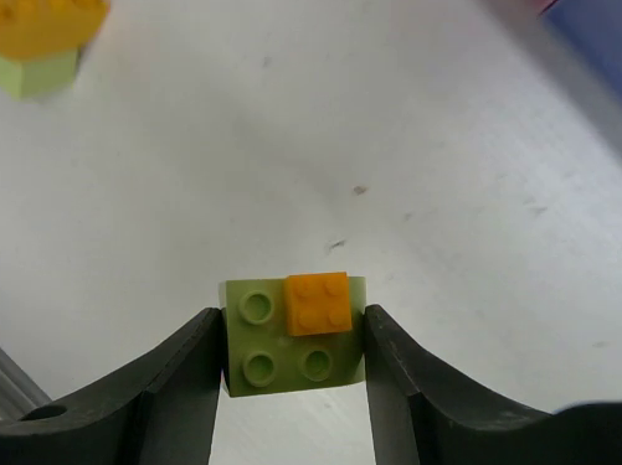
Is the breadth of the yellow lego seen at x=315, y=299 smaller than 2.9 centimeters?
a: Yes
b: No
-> a
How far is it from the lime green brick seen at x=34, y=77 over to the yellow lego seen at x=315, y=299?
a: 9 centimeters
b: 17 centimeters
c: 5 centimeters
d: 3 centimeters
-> b
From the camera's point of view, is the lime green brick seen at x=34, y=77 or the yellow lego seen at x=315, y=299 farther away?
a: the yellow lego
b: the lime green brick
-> b
